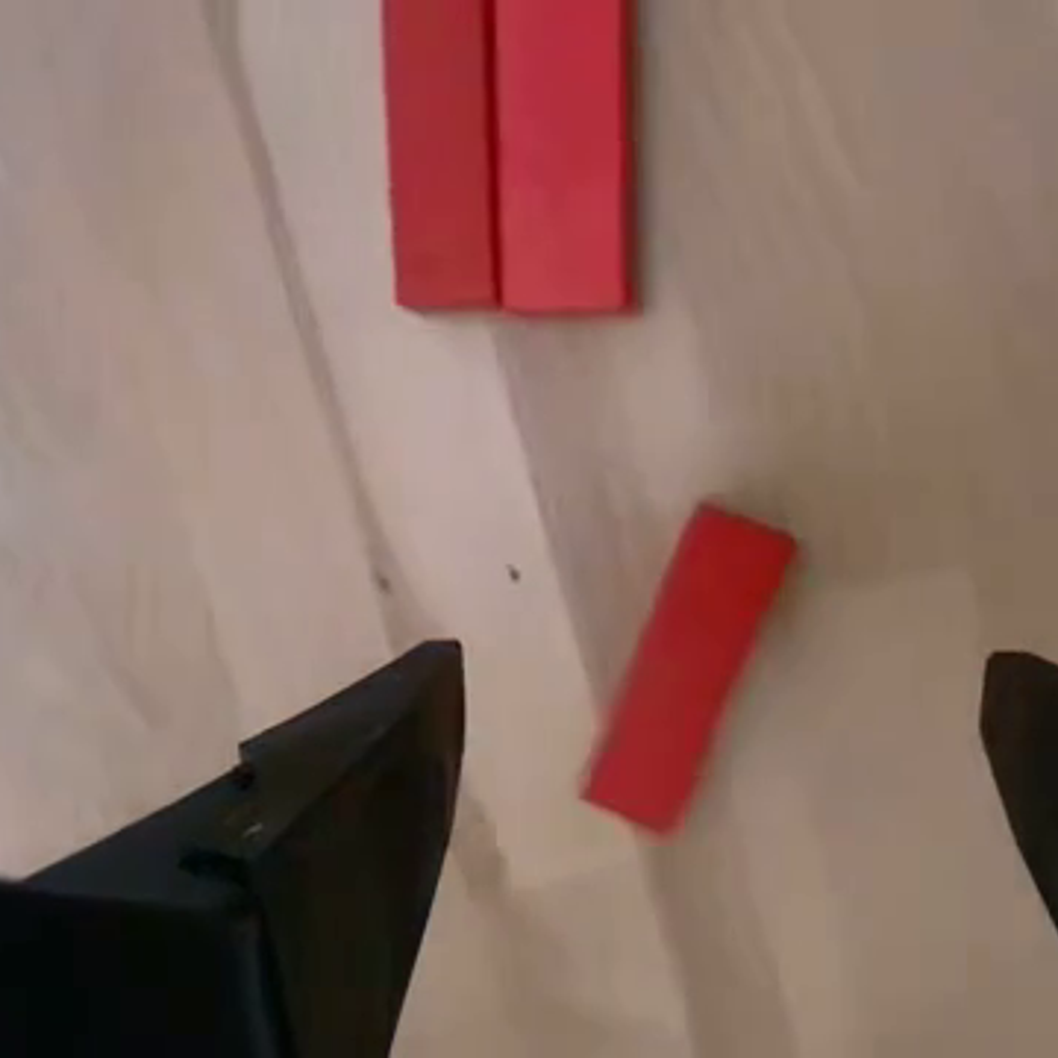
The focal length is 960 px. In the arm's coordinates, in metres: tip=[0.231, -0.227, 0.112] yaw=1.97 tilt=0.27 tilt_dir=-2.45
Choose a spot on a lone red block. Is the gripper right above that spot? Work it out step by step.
Lone red block: pixel (692, 665)
Where the gripper would land: (729, 576)
Error right in the picture ≈ -0.009 m
Error up in the picture ≈ -0.021 m
Picture right, in the arm's axes = (cos(yaw), sin(yaw)) = (cos(1.97), sin(1.97)) = (-0.389, 0.921)
Picture up, in the arm's axes = (-sin(yaw), cos(yaw)) = (-0.921, -0.389)
Move = error right × picture right + error up × picture up = -0.009 × (-0.389, 0.921) + (-0.021) × (-0.921, -0.389) = (0.023, 0.000) m
Target = tip + move = (0.231, -0.227) + (0.023, 0.000) = (0.254, -0.227) m
Distance to move = √(0.023² + 0.000²) = 0.023 m
Lined up (within 0.02 m)? 0.023 ≥ 0.02, so no
